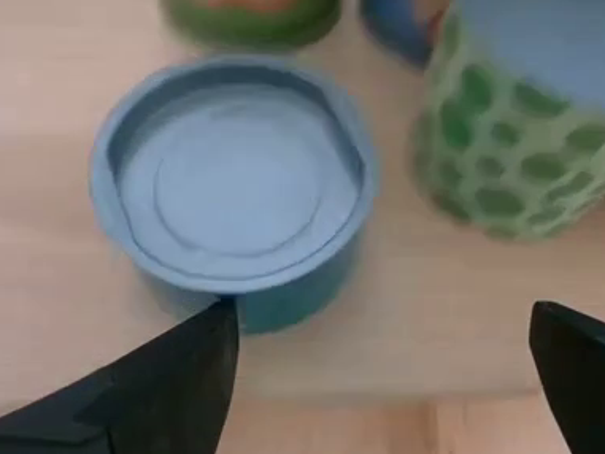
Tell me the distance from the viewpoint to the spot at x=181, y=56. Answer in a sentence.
It's 18.2 centimeters away.

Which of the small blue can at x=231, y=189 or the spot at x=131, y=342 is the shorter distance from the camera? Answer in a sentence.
The small blue can at x=231, y=189 is closer to the camera.

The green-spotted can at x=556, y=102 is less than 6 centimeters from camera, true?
No.

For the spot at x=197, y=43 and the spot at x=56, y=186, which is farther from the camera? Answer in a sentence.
The spot at x=197, y=43, it's more distant.

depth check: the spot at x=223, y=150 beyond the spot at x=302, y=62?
No.

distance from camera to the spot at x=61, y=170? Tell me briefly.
15.9 centimeters, roughly.

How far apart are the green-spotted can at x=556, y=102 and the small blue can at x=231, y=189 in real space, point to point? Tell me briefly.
Looks like 7.1 centimeters.

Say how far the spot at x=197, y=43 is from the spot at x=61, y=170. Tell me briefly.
Somewhere around 6.3 centimeters.

